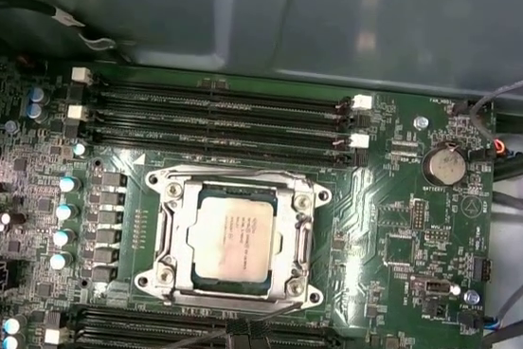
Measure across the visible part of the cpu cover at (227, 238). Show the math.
Physical size ≈ 8.3 cm
Edges: (157, 232), (311, 246)
Size in pixels = √((311 − 157)² + (246 − 232)²) = 155 px
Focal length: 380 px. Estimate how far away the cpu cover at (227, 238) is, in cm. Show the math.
Distance = focal length × physical size / size in pixels = 380 × 8.3 / 155 = 20.3 cm
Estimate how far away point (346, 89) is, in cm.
20.9
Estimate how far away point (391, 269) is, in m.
0.207
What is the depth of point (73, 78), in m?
0.192
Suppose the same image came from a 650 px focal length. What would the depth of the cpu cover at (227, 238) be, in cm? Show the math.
Distance = focal length × physical size / size in pixels = 650 × 8.3 / 155 = 34.8 cm
